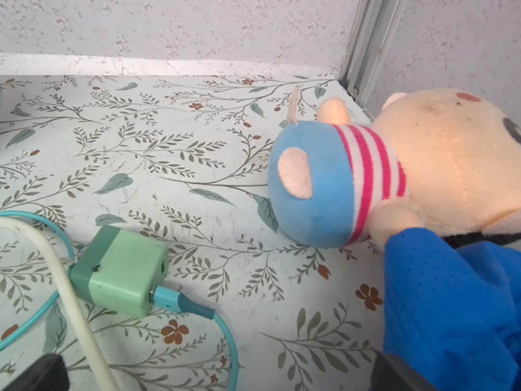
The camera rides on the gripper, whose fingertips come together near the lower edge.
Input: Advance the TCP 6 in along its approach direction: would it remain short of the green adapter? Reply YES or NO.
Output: NO
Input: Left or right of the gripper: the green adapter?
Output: left
